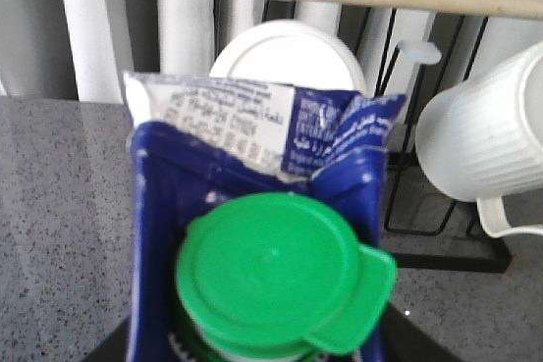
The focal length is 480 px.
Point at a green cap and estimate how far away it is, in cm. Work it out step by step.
Pixel: (275, 270)
Edge pixels: (255, 194), (314, 360)
Size in pixels = √((314 - 255)² + (360 - 194)²) = 176 px
Real size ≈ 2.9 cm
Depth = focal length × real size / size in pixels = 480 × 2.9 / 176 = 7.9 cm
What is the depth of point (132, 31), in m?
0.461
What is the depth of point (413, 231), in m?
0.376
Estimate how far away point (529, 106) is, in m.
0.254
